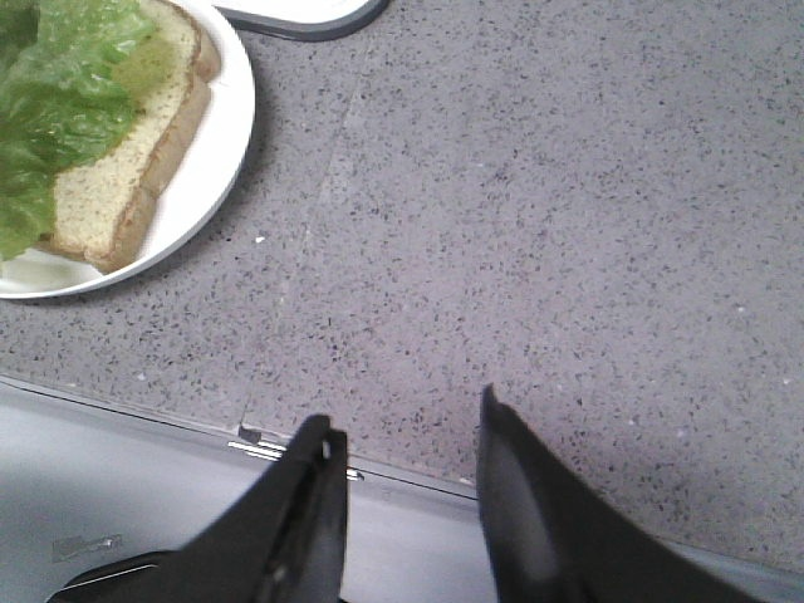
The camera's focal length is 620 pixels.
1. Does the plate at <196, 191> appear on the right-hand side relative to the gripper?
Nope
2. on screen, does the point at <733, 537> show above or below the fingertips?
Below
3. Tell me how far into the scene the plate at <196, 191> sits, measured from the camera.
11.3 inches
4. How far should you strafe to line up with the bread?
Left by 5.2 inches
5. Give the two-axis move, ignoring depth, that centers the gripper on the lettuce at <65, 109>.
Left by 5.9 inches; up by 1.9 inches
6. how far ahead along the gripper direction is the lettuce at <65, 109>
7.3 inches
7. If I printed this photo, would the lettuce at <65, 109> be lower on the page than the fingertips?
Nope
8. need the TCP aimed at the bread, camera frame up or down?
Up
